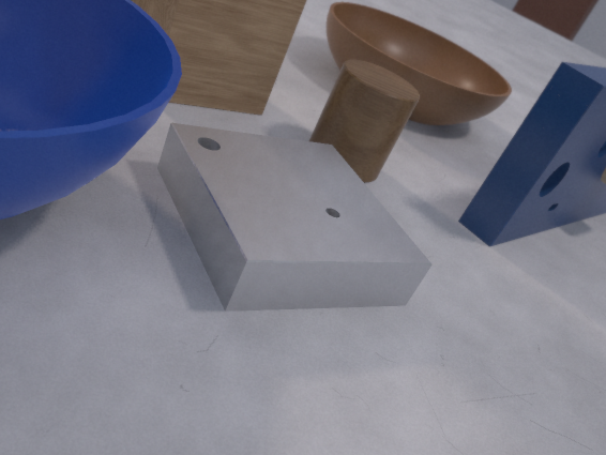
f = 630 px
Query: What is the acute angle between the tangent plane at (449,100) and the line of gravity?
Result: Approx. 18°
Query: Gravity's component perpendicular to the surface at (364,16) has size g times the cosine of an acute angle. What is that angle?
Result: Approx. 78°
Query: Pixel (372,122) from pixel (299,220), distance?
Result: Approx. 4.0in
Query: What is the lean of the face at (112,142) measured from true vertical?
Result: Approx. 14°
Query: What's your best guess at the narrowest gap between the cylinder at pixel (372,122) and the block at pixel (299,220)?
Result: Approx. 0.8in
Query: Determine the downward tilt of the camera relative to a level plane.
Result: Approx. 30°
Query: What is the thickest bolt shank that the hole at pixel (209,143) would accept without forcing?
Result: Approx. 0.4in
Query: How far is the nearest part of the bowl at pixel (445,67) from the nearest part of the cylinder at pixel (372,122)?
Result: Approx. 2.6in
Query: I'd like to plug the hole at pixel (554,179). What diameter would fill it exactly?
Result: Approx. 0.9in
